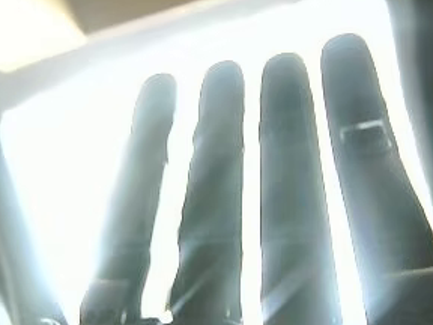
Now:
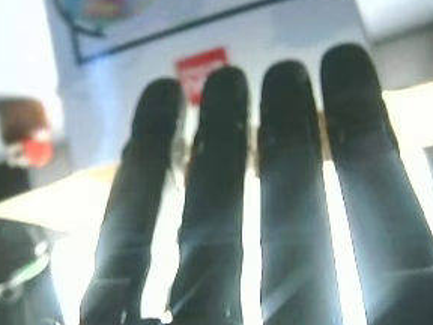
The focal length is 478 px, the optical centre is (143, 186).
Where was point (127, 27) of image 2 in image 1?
out of view
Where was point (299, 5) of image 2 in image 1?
out of view
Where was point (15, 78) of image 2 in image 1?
out of view
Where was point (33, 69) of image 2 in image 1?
out of view
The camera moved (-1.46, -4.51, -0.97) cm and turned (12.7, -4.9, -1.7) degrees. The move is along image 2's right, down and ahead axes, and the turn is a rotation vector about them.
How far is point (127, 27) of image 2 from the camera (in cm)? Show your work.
In image 1: out of view, so can't triangulate
Depth ≈ 21.9 cm
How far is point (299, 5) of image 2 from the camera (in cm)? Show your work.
In image 1: out of view, so can't triangulate
Depth ≈ 20.2 cm
